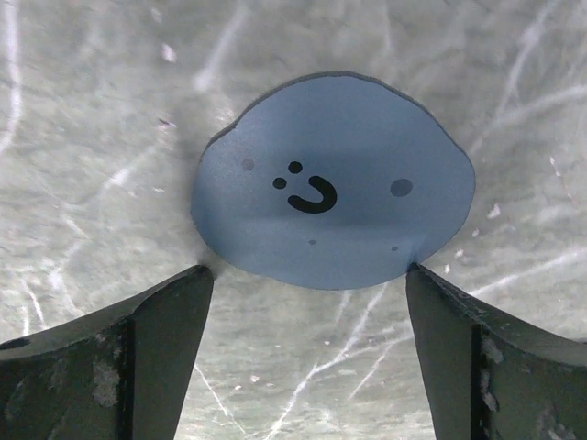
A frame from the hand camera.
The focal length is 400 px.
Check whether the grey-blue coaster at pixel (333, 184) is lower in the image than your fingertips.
No
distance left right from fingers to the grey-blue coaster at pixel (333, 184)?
Right by 10 millimeters
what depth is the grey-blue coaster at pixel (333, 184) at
123 millimeters
